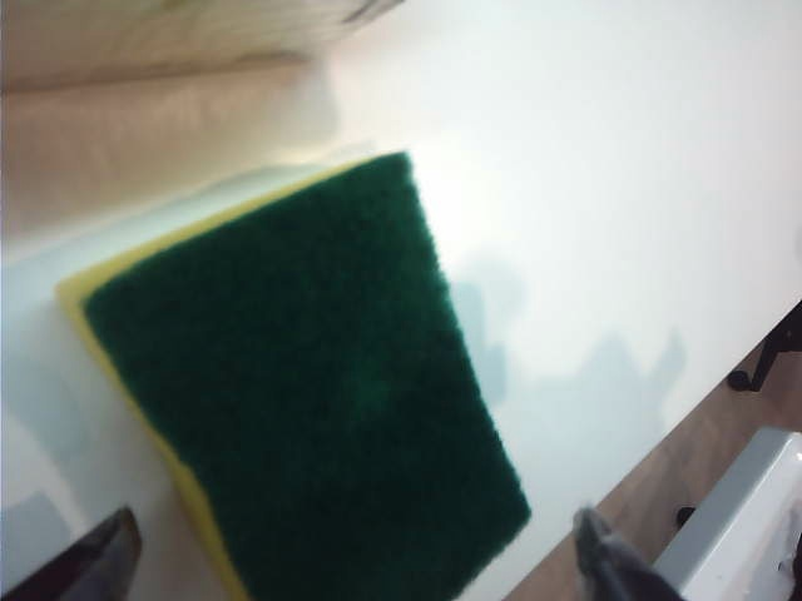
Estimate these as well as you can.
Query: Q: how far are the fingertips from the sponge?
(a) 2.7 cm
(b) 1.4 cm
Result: (a)
